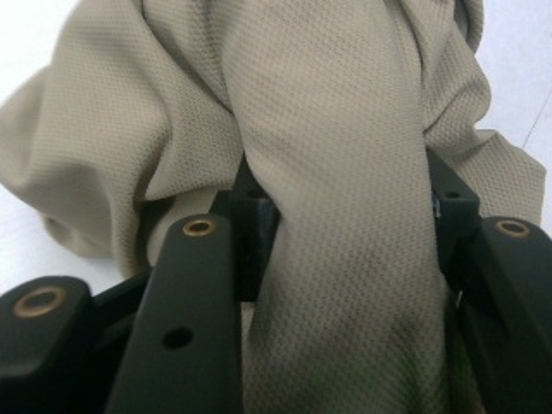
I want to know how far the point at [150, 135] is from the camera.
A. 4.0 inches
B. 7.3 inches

A

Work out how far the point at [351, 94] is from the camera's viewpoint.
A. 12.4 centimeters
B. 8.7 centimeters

B

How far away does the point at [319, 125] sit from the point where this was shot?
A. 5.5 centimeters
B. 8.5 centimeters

B

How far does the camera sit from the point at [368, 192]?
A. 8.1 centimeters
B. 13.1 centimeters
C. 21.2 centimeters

A

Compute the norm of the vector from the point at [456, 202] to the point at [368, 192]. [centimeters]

2.0 centimeters

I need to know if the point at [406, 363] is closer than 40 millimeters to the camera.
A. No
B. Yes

A

